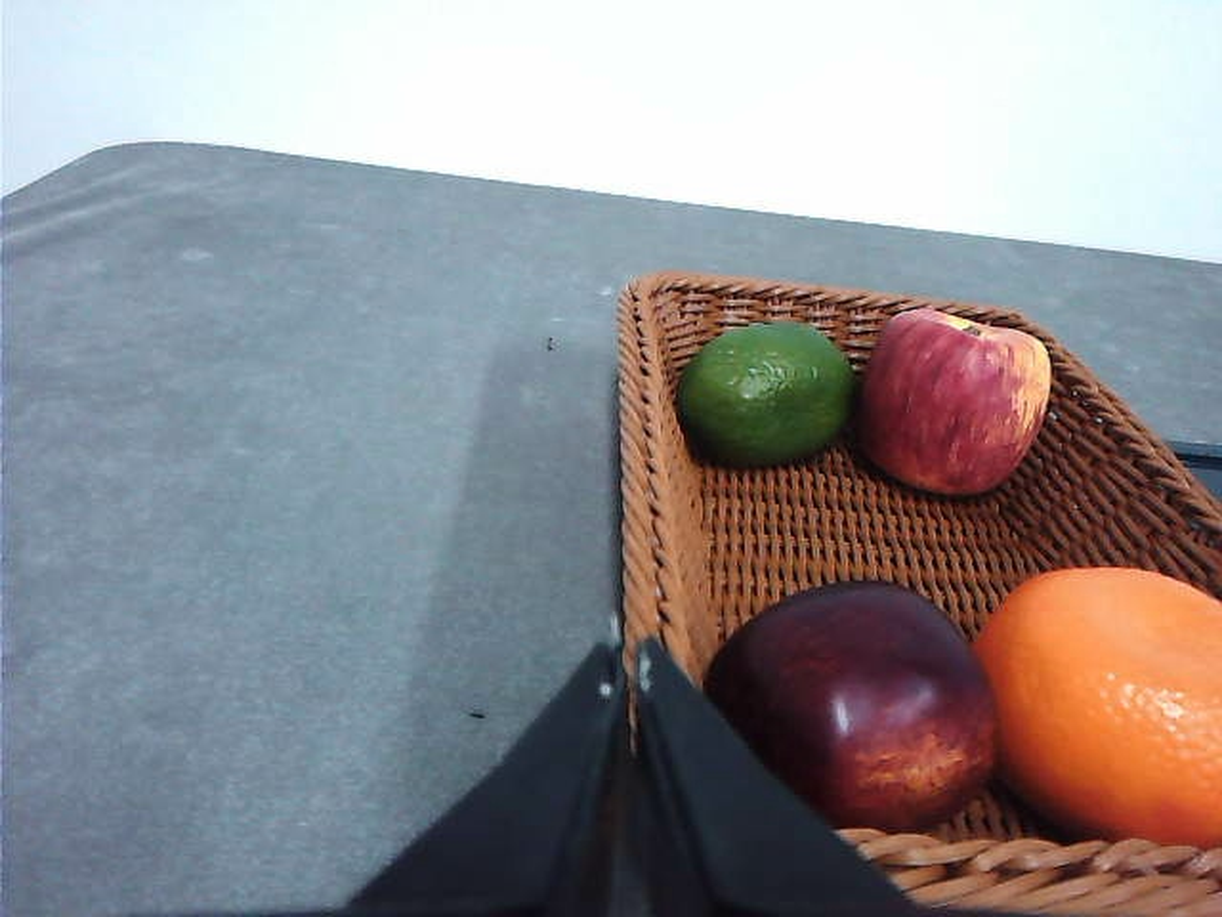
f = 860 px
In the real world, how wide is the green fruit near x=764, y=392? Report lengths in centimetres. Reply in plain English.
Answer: The green fruit near x=764, y=392 is roughly 7.3cm across.
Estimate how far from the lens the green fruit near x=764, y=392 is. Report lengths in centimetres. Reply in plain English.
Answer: In this image, the depth of the green fruit near x=764, y=392 is roughly 33.3cm.
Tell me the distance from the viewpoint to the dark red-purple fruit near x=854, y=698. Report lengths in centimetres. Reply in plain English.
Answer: From the lens, the dark red-purple fruit near x=854, y=698 is about 19.0cm away.
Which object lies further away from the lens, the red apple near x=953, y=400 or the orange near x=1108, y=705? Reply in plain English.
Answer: Between the red apple near x=953, y=400 and the orange near x=1108, y=705, the greater distance from the camera belongs to the red apple.
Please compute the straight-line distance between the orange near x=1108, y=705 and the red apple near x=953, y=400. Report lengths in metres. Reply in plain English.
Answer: A string stretched from the orange near x=1108, y=705 to the red apple near x=953, y=400 would measure 0.146m.
